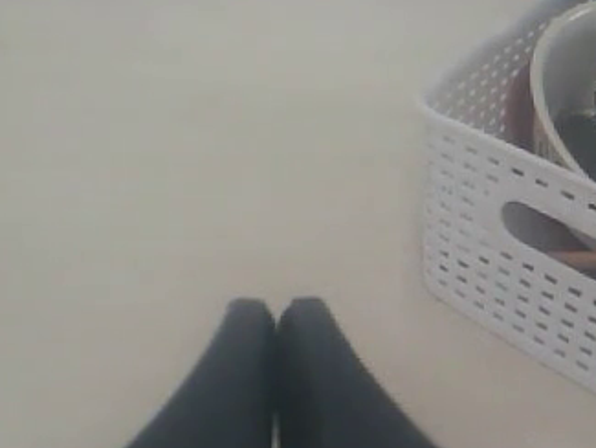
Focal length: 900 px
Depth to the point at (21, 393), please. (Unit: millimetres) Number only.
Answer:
358
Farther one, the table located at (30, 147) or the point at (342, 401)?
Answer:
table located at (30, 147)
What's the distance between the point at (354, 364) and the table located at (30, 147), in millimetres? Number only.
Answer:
429
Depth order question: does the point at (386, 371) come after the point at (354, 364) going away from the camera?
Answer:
yes
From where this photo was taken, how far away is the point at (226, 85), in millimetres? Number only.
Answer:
555
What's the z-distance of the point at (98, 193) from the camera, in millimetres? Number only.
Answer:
463
